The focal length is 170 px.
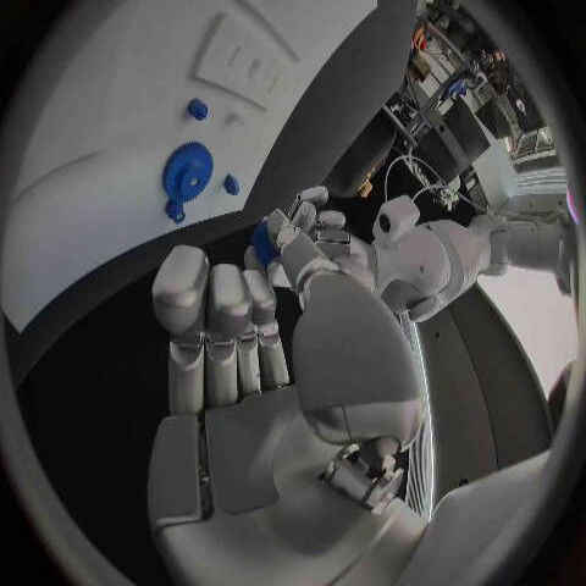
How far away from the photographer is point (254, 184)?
0.295 metres

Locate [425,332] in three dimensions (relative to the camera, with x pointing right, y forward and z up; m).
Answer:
(1.797, 1.676, -0.421)

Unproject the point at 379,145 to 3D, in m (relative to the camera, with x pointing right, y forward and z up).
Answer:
(0.656, 0.896, 0.846)

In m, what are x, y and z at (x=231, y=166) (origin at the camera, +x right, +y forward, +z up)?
(-0.080, 0.200, 0.143)

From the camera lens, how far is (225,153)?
0.173m

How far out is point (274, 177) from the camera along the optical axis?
12.90 inches

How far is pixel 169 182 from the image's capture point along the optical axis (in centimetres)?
12.7

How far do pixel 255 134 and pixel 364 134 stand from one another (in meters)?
1.189

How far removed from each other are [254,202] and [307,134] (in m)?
0.165

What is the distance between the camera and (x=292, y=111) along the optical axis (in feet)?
0.660

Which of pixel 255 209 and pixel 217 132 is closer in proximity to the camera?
pixel 217 132

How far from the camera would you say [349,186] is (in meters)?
1.215

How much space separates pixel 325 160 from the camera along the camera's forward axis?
45.6cm

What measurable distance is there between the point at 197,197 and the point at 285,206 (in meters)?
0.358

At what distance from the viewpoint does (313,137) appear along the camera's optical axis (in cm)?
30.4

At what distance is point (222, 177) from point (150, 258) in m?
0.145

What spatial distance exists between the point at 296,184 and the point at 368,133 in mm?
970

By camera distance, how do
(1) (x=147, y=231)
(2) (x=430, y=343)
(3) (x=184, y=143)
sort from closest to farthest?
(3) (x=184, y=143) → (1) (x=147, y=231) → (2) (x=430, y=343)

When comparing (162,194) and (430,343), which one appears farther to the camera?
(430,343)

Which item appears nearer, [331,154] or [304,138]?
[304,138]

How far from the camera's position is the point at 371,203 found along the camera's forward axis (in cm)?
220.2

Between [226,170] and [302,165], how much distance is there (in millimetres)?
251

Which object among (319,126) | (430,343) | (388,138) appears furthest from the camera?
(430,343)
